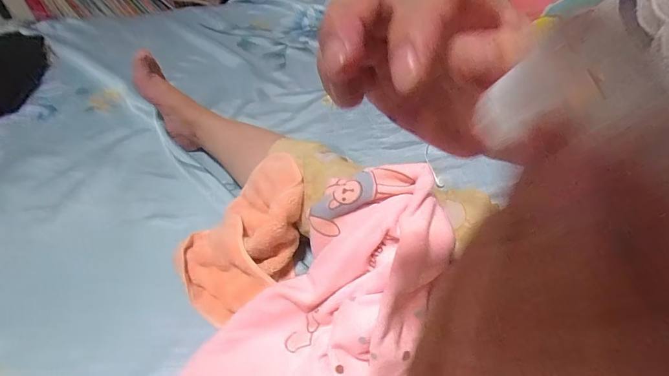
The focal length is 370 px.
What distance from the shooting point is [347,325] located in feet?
1.32

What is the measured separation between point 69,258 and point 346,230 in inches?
18.71

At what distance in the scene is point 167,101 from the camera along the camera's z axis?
2.222 ft

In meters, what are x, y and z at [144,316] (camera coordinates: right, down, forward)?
(-0.280, 0.189, 0.542)

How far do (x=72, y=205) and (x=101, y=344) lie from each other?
27.8 centimetres

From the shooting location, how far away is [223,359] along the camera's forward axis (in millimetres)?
466

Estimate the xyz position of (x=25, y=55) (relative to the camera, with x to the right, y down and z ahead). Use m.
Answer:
(-0.805, -0.345, 0.958)

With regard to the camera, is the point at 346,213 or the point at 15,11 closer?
the point at 346,213

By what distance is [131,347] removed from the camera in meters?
0.51

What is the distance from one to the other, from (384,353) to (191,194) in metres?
0.46

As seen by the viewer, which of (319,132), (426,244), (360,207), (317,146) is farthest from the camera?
(319,132)

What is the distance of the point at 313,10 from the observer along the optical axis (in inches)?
40.03

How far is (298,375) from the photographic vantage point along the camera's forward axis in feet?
1.44

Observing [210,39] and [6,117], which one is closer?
[6,117]

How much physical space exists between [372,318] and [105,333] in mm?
400

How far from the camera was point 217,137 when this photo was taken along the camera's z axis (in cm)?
67.1

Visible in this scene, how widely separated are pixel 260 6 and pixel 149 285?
86.8cm

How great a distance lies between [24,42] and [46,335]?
2.641ft

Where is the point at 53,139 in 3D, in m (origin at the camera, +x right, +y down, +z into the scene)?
(-0.592, -0.103, 0.774)

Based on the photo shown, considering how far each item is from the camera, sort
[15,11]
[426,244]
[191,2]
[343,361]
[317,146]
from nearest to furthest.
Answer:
1. [426,244]
2. [343,361]
3. [317,146]
4. [191,2]
5. [15,11]

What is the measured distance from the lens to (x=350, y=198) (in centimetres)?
44.0

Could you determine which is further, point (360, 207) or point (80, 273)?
point (80, 273)

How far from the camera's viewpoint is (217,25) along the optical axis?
3.383ft
